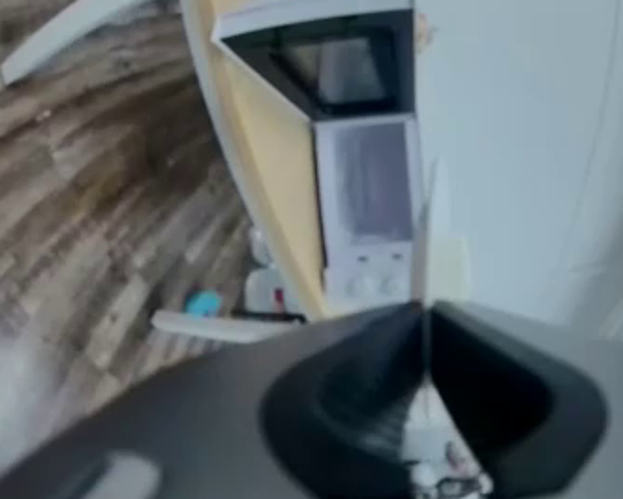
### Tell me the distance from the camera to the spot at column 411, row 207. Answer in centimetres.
58.4

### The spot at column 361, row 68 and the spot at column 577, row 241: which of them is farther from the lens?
spot at column 577, row 241

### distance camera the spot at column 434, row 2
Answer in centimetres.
74.1

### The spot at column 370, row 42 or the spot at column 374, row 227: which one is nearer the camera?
spot at column 370, row 42

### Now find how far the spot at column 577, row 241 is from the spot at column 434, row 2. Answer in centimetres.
191.0

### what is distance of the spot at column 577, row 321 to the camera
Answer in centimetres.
220.7

